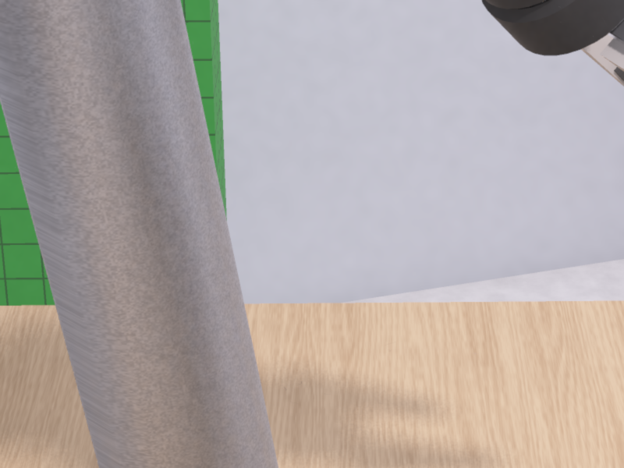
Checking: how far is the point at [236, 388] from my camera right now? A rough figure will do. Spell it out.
eighty-six centimetres
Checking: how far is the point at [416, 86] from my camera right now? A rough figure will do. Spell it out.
three hundred thirty-seven centimetres
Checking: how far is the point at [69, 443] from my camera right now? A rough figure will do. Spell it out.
one hundred forty-three centimetres
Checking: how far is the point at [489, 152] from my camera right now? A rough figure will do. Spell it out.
three hundred forty-seven centimetres
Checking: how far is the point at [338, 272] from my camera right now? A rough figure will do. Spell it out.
three hundred forty-eight centimetres
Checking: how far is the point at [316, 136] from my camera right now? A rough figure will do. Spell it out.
three hundred thirty-six centimetres
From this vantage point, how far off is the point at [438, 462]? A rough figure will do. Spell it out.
one hundred forty centimetres
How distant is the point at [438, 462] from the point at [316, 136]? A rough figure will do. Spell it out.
one hundred ninety-nine centimetres
